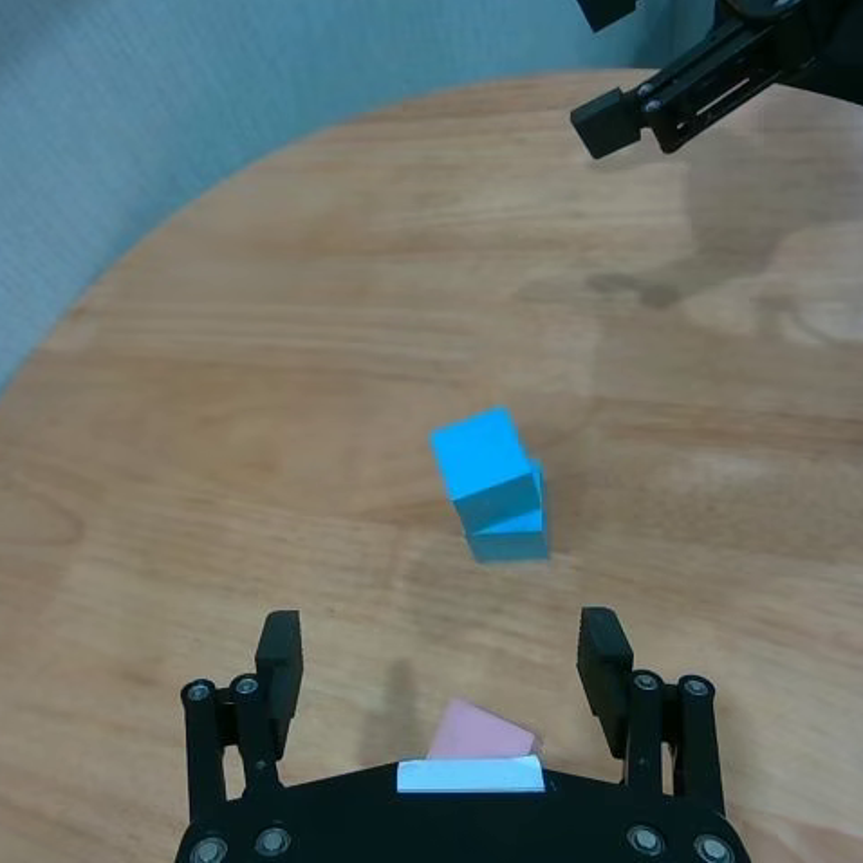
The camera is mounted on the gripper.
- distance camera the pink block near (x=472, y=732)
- 23.6 centimetres
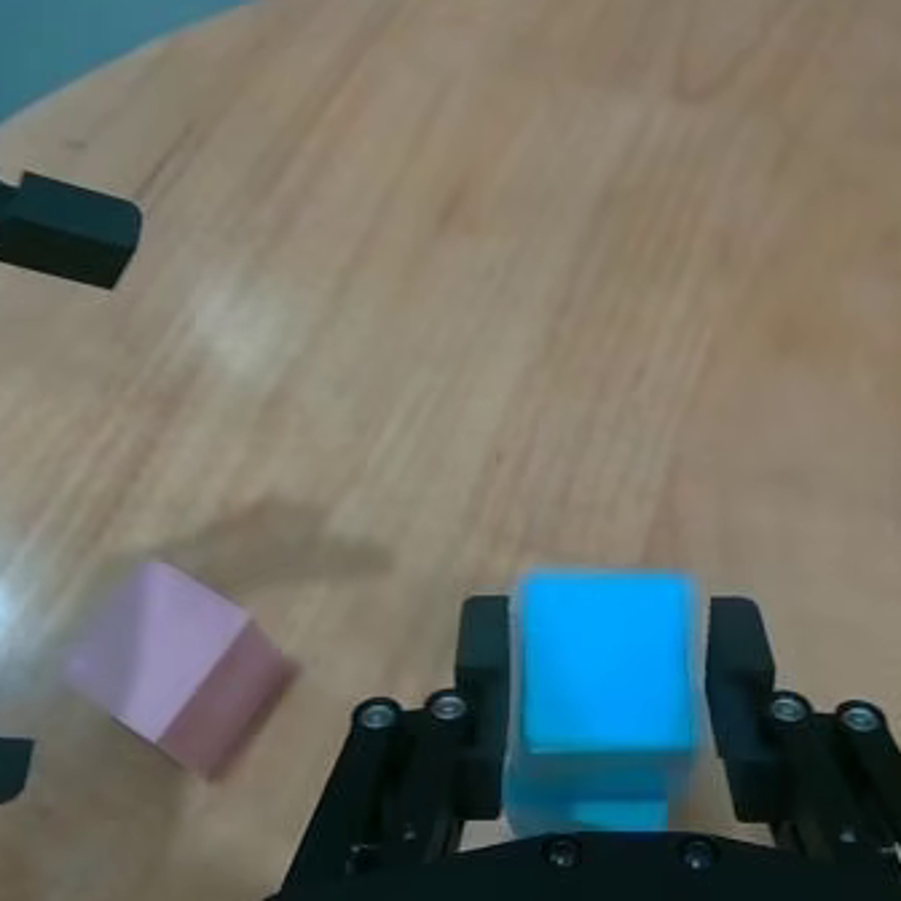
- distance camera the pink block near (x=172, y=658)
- 21.6 centimetres
